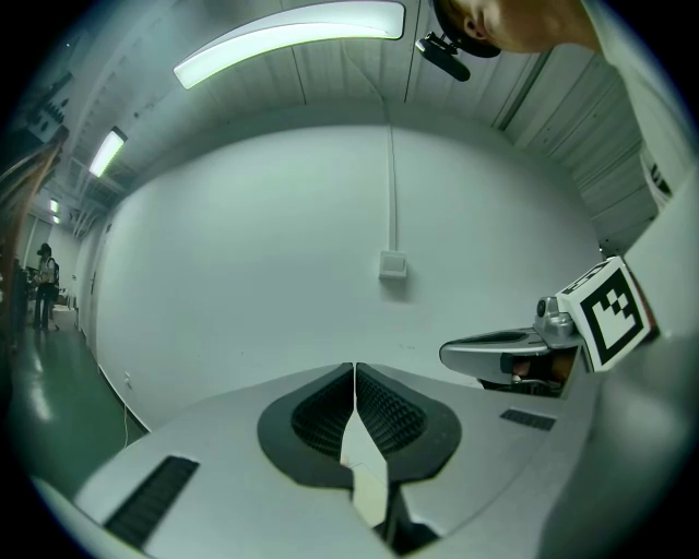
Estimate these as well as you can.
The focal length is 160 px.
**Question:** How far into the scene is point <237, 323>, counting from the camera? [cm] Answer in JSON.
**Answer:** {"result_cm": 53.8}

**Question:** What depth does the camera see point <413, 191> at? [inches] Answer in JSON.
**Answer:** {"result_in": 24.0}

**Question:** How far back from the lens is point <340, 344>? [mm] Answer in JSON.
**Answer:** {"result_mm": 513}

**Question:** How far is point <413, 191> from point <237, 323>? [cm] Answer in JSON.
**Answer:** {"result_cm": 86.6}

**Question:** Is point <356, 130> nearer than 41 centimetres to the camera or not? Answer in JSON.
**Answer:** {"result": false}

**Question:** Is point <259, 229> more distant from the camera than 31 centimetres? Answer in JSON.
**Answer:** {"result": true}

